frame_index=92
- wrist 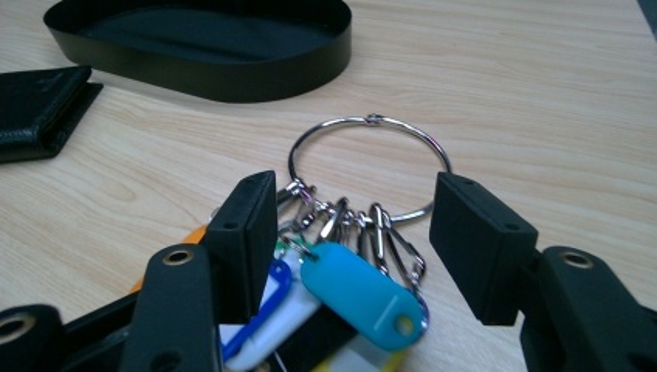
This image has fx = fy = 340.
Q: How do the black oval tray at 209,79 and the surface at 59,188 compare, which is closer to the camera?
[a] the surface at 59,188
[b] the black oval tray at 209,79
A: a
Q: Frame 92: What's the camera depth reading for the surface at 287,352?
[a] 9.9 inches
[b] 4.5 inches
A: b
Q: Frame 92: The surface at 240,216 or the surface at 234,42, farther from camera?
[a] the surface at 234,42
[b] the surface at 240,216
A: a
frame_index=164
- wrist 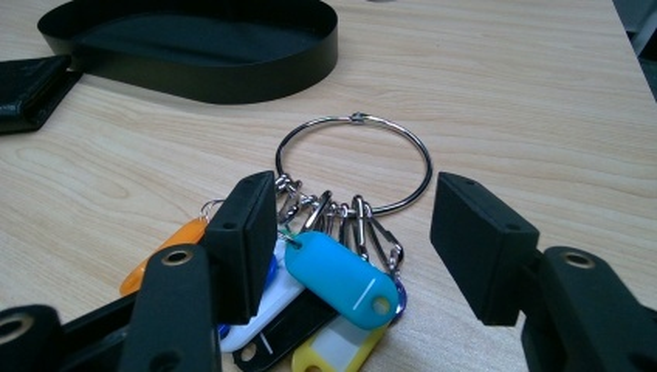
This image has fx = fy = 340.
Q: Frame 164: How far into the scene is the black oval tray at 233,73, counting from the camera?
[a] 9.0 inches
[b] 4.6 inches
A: a
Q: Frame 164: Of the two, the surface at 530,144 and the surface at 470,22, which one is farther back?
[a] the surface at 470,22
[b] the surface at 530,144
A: a
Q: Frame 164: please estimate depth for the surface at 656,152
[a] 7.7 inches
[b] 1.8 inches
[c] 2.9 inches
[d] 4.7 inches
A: a
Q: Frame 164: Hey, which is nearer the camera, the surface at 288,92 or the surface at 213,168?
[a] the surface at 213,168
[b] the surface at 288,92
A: a
